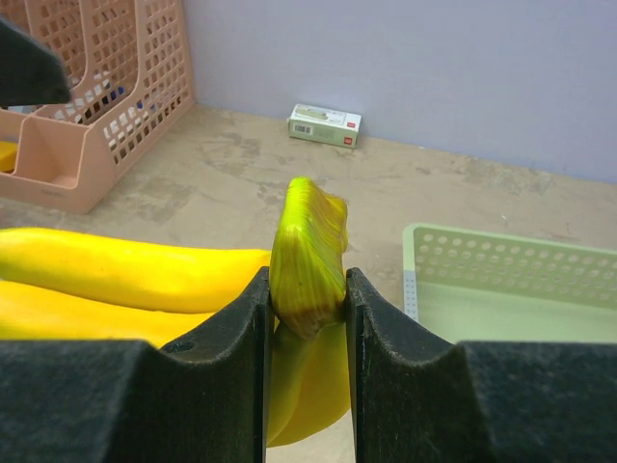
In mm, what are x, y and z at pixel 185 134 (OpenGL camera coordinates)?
(-209, 165, -610)

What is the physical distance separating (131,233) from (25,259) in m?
0.288

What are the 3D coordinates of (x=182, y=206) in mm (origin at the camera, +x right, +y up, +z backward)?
(-173, 39, -493)

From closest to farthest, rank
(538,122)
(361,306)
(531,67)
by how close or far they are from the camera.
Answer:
(361,306)
(531,67)
(538,122)

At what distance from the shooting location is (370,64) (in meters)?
0.576

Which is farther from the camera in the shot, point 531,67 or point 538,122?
point 538,122

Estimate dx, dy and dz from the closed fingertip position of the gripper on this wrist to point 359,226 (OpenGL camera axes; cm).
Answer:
(5.8, 2.9, -34.3)

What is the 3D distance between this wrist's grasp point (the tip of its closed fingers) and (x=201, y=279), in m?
0.061

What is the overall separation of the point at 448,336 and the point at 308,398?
284mm

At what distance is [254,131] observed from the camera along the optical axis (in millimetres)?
632

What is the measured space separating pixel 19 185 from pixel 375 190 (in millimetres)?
455

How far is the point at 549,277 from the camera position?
401 mm

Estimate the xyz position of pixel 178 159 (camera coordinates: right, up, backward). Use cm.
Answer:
(-20.3, 11.4, -56.2)

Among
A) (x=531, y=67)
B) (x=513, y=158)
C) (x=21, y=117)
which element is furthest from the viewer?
(x=513, y=158)

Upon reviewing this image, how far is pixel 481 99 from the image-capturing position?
0.571 metres

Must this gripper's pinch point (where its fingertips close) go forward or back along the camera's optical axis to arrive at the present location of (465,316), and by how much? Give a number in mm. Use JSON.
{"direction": "forward", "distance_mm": 253}

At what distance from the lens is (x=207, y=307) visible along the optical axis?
0.571 feet

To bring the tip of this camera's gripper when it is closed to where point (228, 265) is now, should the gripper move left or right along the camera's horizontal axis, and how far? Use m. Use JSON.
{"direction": "left", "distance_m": 0.040}

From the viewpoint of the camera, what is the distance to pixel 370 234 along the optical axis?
48.2cm

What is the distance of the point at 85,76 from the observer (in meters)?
0.525

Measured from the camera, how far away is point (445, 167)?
59.9cm

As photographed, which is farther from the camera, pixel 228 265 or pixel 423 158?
pixel 423 158

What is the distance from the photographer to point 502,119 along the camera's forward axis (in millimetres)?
582

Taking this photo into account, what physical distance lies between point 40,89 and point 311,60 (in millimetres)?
544

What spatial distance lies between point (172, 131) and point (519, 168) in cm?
57.0

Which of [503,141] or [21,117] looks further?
[503,141]

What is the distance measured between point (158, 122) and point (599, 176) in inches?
27.87
